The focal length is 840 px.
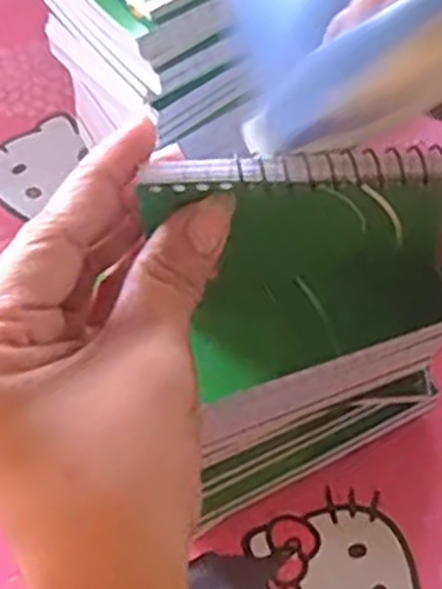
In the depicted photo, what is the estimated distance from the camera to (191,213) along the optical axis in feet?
0.785

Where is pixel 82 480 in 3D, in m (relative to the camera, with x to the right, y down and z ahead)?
(-0.032, 0.043, 0.203)

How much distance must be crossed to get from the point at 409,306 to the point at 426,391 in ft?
0.233

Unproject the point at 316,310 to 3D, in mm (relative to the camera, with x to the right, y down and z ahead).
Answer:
(34, 5, 296)

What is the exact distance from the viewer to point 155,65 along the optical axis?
32.9 centimetres

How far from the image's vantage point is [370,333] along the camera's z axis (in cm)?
29.1

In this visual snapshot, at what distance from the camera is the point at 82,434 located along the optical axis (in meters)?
0.204

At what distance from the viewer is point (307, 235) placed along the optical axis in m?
0.309

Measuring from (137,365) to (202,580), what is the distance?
0.183 metres

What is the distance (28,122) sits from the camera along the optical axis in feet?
1.644

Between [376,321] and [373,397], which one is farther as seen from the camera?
[373,397]

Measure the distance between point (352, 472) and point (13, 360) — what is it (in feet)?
0.718

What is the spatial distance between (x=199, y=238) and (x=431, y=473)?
0.660ft

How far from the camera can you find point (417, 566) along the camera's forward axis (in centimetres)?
36.4

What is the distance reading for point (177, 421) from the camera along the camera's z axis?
0.216 metres

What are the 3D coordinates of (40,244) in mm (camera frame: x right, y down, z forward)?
(-45, -13, 216)

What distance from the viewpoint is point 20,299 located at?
211 mm

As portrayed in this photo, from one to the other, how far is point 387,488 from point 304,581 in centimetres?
5.5

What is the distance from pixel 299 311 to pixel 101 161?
0.102 metres
